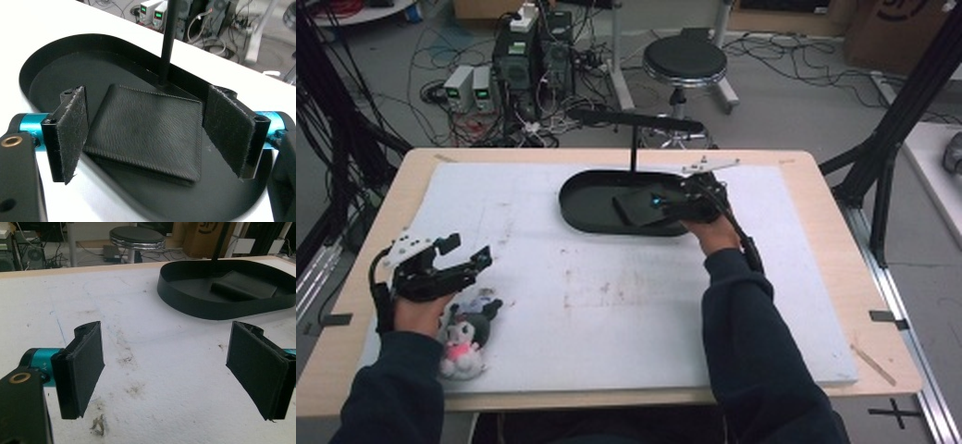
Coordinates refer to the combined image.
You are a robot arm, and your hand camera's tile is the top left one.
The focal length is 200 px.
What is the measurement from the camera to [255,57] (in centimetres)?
134.9

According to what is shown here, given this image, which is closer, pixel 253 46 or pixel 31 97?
pixel 31 97

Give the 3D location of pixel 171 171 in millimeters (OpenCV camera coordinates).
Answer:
(20, 54, 180)

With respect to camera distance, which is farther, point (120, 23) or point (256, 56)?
point (256, 56)

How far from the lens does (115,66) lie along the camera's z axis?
0.288 metres

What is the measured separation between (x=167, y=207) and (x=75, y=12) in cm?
39.0

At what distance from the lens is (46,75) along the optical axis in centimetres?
26.4

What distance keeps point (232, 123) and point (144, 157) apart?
108mm

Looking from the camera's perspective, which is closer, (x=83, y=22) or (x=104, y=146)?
(x=104, y=146)

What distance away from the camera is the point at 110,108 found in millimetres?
217

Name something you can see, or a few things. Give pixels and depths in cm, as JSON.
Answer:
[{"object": "black wallet", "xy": [149, 130], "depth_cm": 20.5}, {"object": "oval tray", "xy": [49, 70], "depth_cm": 27.1}]

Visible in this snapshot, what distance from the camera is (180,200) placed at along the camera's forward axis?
0.178 meters

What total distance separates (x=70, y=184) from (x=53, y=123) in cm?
12.7

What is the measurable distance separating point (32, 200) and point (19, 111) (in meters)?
0.217

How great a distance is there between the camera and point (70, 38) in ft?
0.907

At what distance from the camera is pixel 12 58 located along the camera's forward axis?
284 mm

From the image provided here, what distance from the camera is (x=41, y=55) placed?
259 mm

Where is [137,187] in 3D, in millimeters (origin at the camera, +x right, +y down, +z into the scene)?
(-10, 68, 180)
